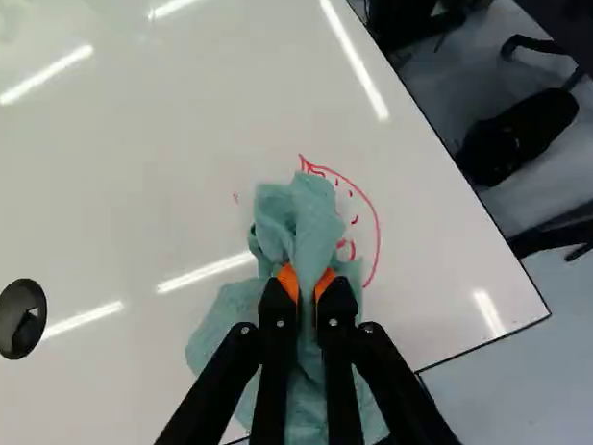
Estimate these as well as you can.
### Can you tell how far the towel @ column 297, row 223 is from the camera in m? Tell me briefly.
Around 0.171 meters.

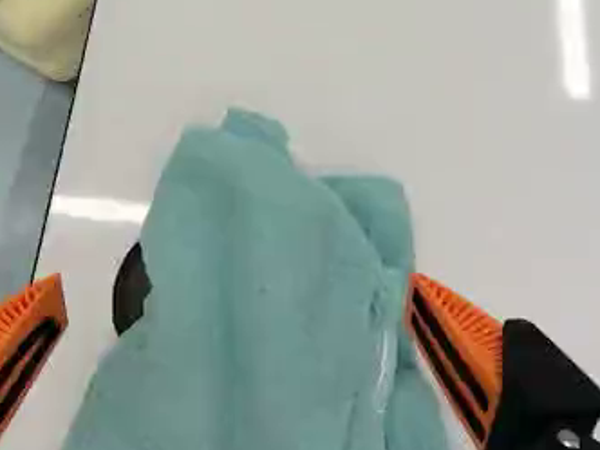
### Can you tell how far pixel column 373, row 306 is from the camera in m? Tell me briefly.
Around 0.201 meters.

